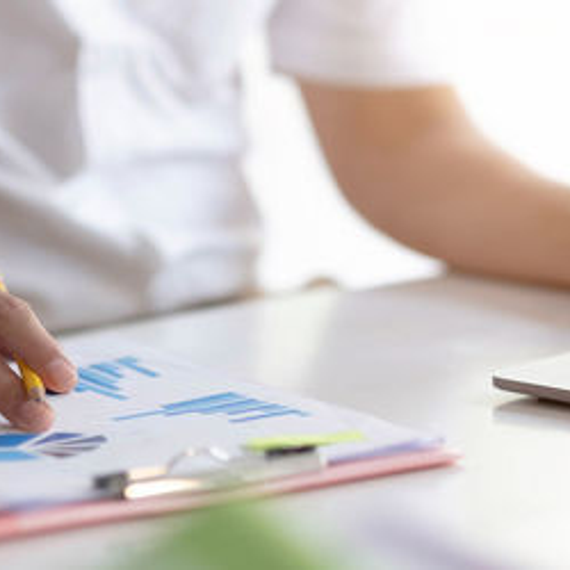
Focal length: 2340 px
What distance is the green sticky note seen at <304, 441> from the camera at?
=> 99.8 cm
